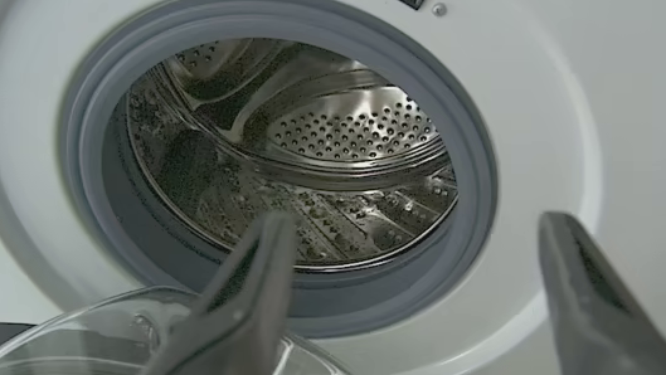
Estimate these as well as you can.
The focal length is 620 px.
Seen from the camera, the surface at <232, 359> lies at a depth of 0.086 m.
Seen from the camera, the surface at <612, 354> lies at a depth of 0.078 m.
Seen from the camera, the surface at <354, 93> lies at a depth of 0.852 m.
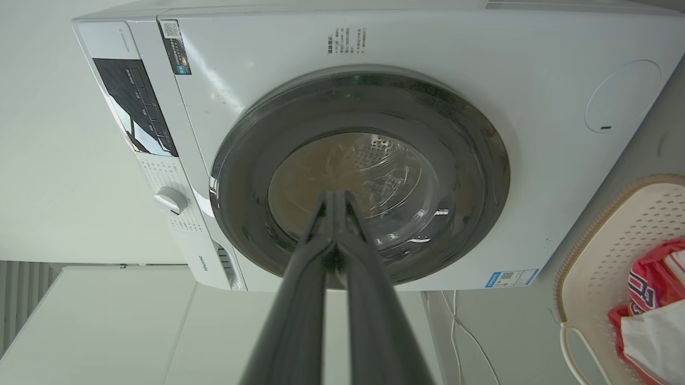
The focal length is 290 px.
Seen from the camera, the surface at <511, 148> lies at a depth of 0.467 m.
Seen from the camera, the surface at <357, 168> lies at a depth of 0.548 m.
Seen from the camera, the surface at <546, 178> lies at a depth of 0.513 m.
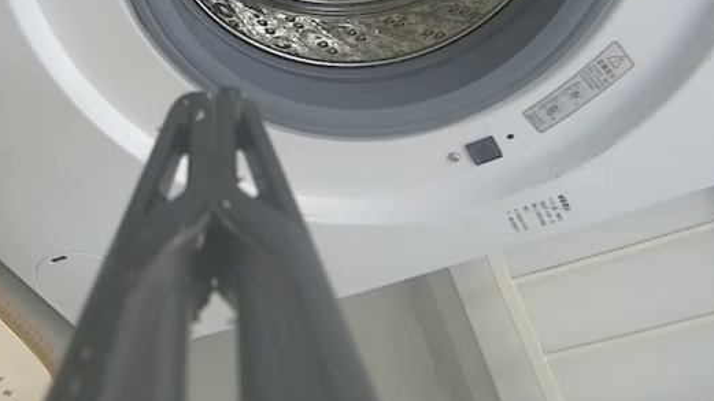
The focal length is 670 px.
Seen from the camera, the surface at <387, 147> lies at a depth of 0.554 m.
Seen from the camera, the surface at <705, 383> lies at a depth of 1.843 m.
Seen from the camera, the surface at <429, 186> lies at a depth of 0.578 m.
